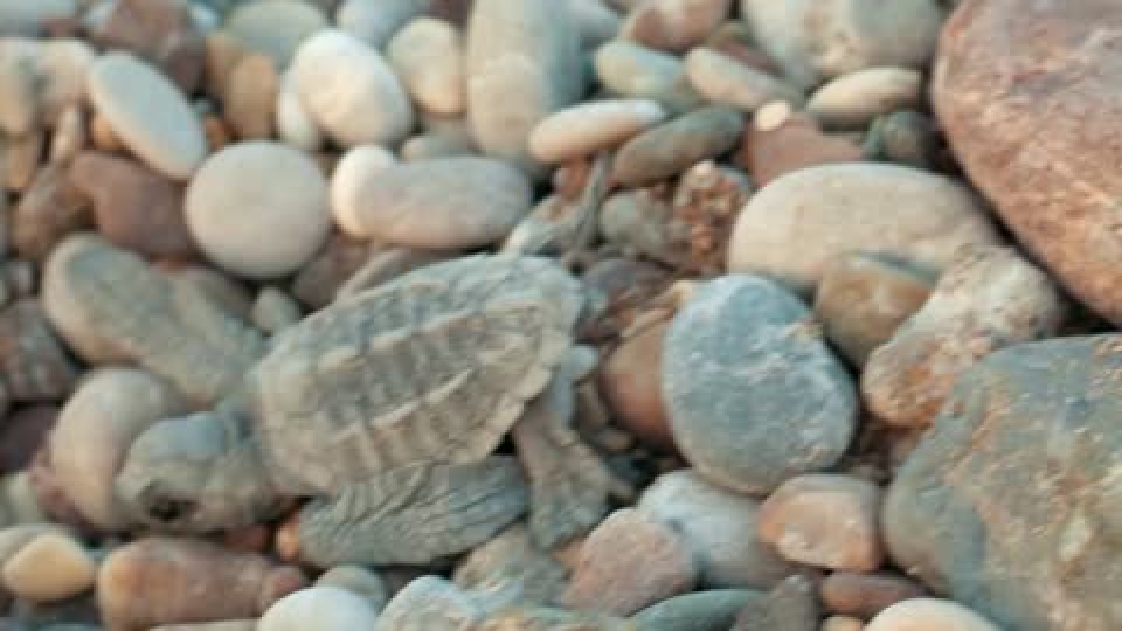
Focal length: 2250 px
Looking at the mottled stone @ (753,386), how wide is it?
23 mm
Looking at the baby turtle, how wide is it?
32 mm
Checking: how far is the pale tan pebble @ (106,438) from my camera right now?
281 mm
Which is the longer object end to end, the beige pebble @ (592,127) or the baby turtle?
The baby turtle
